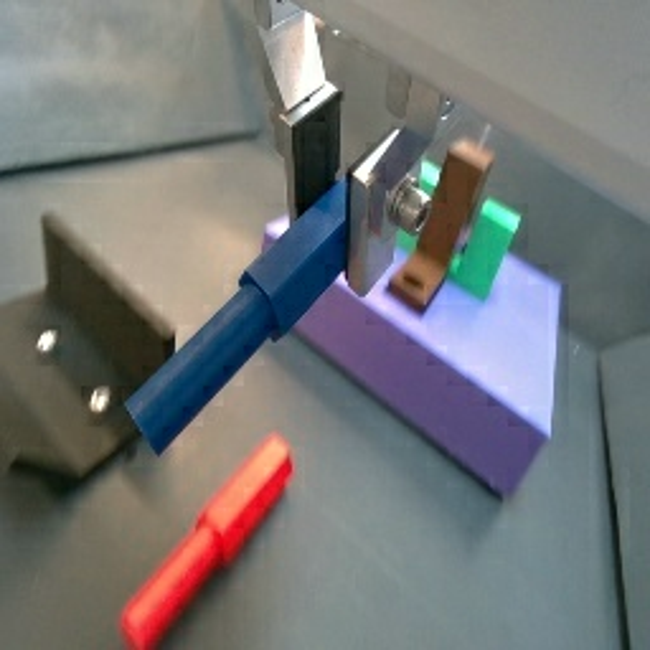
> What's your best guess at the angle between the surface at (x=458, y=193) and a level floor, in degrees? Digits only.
90
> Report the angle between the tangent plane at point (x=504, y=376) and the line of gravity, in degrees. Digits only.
89
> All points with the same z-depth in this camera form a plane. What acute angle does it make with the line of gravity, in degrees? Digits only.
32
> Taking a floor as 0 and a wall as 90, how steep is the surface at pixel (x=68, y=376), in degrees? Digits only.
1
